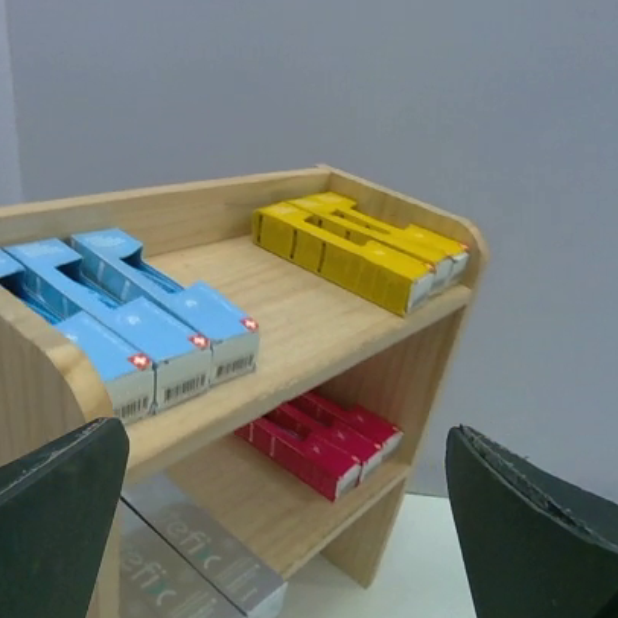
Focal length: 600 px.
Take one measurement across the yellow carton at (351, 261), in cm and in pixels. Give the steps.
True span ≈ 16.2 cm
Edge pixels: (254, 218), (426, 295)
Span in the image = √((426 - 254)² + (295 - 218)²) = 188 px
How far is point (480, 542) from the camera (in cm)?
12.3
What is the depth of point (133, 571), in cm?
43.6
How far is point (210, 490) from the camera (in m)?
0.568
